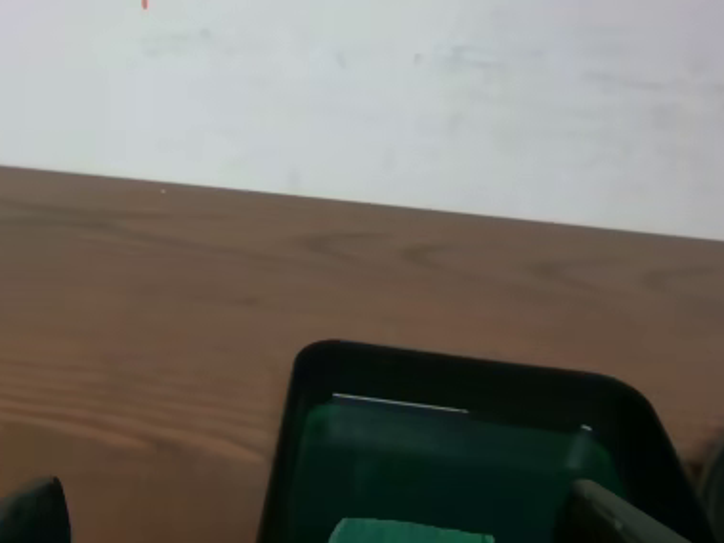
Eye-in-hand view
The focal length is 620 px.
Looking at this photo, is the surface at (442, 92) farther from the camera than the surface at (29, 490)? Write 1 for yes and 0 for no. 1
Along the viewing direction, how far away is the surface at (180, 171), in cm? About 59.2 centimetres from the camera.
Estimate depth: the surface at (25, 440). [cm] It's roughly 30.3 centimetres from the lens.
